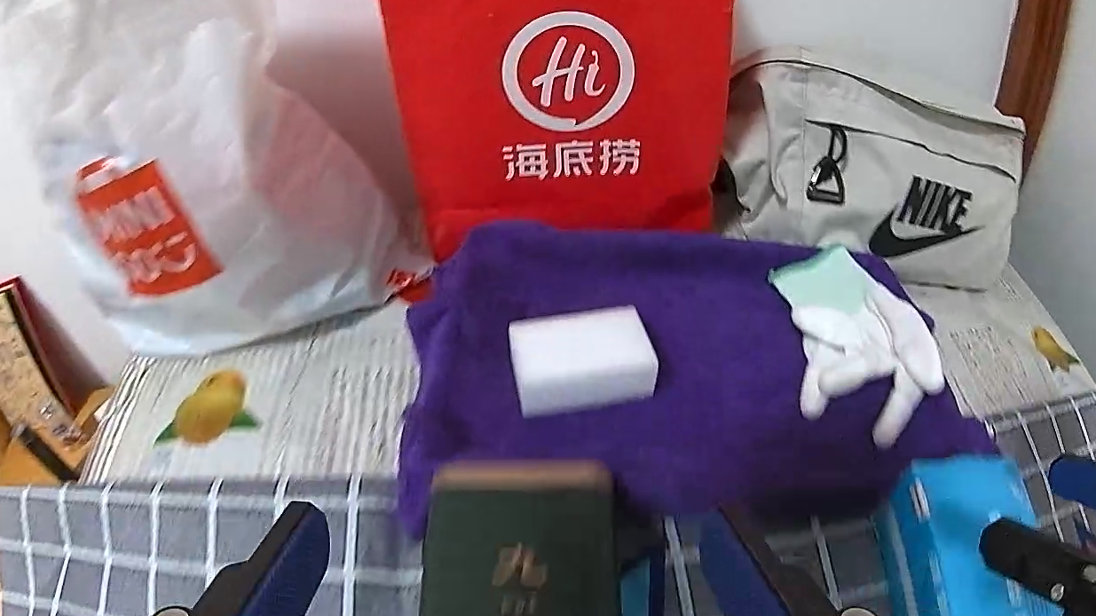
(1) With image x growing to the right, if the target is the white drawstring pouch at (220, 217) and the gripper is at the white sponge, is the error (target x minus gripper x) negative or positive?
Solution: negative
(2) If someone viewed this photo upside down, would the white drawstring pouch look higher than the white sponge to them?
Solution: no
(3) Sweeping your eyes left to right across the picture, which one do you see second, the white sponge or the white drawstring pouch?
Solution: the white sponge
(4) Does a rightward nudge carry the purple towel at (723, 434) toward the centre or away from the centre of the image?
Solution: away from the centre
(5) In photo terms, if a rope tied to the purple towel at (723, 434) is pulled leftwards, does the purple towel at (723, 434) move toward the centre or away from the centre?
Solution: toward the centre
